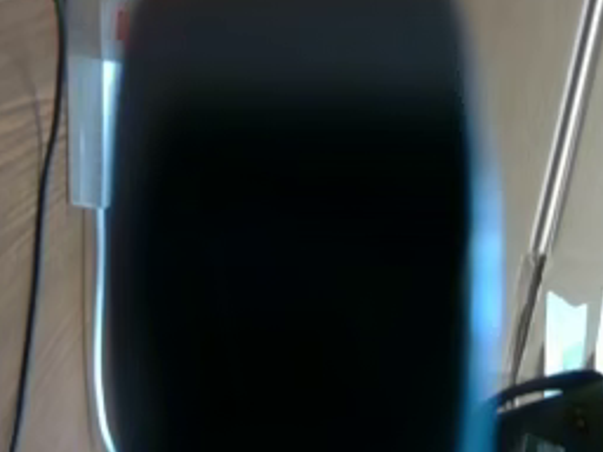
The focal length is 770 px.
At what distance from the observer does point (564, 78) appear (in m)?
0.884

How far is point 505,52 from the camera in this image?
34.50 inches

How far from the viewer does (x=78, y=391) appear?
575mm

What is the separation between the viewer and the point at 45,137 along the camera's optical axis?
0.454 metres

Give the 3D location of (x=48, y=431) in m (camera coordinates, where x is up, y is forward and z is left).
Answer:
(-0.141, 0.519, 0.173)

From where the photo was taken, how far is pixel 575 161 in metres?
0.917

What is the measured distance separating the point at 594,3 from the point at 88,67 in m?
0.613

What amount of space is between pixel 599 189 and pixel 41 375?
2.296 ft

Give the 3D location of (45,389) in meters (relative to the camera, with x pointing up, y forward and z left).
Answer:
(-0.108, 0.504, 0.169)

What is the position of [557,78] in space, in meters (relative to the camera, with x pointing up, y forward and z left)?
(0.170, 0.884, -0.295)

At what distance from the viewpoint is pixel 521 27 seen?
2.843 feet

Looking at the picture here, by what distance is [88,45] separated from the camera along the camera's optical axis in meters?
0.468

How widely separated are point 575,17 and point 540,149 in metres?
0.154

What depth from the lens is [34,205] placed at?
0.449 meters

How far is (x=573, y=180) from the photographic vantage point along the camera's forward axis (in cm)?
92.5

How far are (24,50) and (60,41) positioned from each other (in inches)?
2.04
